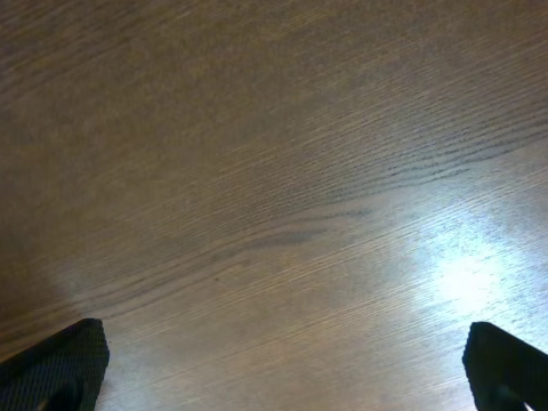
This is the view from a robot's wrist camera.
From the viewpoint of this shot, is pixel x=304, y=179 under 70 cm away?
Yes.
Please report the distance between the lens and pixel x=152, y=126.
24.9 cm.
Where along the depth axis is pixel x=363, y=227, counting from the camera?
27.4 cm.
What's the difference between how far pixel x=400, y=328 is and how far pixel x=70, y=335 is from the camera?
22.1 cm.
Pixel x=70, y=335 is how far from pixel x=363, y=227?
22.2 cm.
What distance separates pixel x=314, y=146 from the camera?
25.4 cm.
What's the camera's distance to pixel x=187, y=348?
30.8 cm.
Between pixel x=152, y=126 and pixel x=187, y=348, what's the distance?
18.1 cm.
